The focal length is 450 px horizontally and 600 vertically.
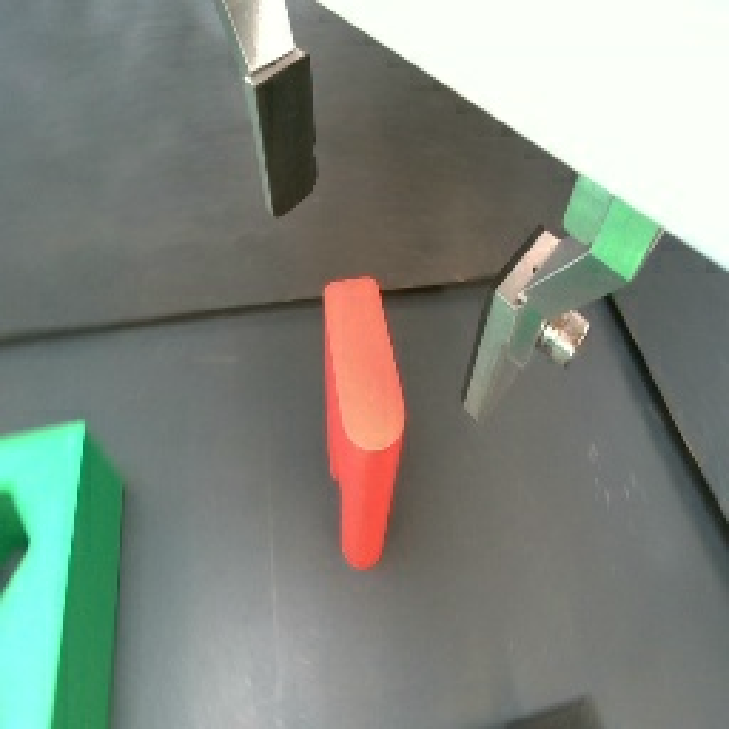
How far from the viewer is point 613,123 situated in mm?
62

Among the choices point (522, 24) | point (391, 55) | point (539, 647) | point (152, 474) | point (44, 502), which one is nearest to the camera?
point (522, 24)

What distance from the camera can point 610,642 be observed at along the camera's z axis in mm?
224

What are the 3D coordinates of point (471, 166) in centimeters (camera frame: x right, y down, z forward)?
(8.0, -10.4, 30.9)

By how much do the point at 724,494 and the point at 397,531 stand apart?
18.4 cm

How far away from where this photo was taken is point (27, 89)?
0.27m

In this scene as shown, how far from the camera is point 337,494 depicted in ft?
0.84

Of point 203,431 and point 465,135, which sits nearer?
point 203,431

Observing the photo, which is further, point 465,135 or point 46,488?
point 465,135

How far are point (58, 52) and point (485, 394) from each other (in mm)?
298

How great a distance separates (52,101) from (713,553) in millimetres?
436

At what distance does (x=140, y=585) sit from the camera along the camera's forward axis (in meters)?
0.23

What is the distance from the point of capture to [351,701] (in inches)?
8.24

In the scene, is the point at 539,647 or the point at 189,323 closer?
the point at 539,647

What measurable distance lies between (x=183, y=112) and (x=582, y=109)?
0.28m

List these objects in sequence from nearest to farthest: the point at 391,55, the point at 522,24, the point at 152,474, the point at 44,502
the point at 522,24 → the point at 44,502 → the point at 152,474 → the point at 391,55

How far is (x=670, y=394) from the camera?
0.28 meters

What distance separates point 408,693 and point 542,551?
0.09 m

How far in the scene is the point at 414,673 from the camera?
0.707ft

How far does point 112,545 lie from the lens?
0.751 feet

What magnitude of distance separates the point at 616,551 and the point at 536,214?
6.97 inches

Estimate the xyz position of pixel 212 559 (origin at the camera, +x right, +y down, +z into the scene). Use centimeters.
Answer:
(-7.7, 7.9, 23.8)

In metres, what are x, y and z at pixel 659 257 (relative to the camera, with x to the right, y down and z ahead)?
(0.208, -0.055, 0.302)
